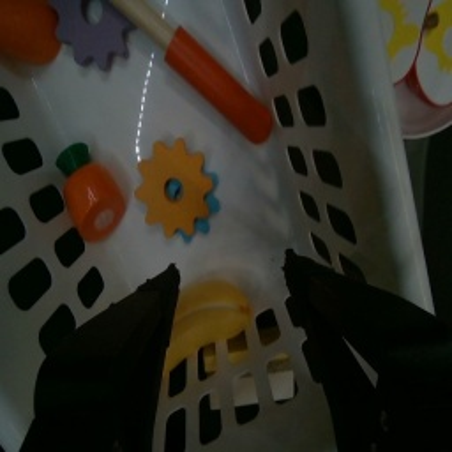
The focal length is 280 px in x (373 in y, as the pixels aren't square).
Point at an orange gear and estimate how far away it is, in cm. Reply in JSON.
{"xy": [166, 166], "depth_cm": 19.8}
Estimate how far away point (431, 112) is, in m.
0.186
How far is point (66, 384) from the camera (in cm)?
6.9
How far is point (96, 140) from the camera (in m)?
0.210
